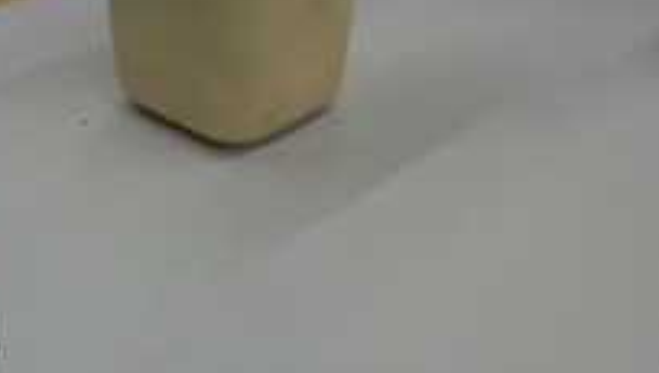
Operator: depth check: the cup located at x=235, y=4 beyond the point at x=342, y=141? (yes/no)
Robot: No
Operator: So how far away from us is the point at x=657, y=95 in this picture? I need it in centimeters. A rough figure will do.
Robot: 38
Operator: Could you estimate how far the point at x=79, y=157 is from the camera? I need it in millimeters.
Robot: 275
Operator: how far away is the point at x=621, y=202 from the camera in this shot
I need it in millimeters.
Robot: 288
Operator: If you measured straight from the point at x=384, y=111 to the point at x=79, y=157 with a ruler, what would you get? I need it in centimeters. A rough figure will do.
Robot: 14
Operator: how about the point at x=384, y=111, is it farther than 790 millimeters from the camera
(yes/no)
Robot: No
